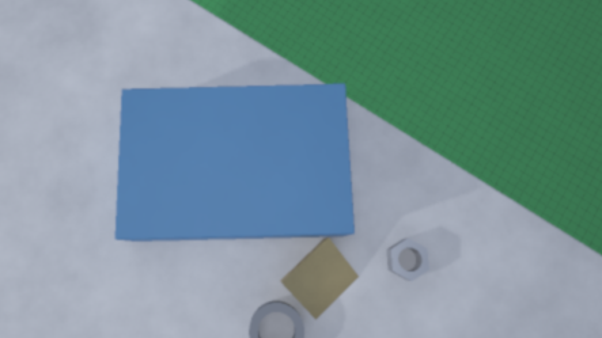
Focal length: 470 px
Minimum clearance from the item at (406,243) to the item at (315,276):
1.1 inches
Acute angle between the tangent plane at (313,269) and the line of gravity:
51 degrees
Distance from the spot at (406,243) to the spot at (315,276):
3.4 inches
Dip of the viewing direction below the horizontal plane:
79 degrees
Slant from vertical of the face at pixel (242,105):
90 degrees
